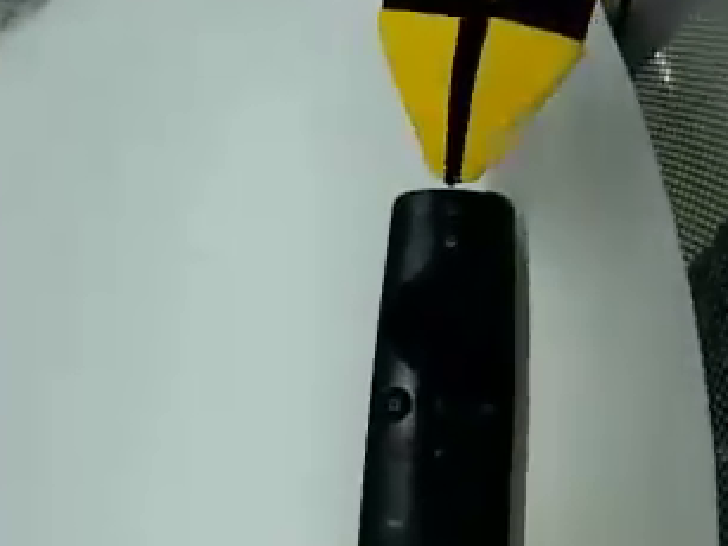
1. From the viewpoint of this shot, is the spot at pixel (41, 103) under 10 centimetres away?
No.
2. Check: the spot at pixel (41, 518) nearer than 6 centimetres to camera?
No.
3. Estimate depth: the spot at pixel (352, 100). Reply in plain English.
Around 20.4 centimetres.
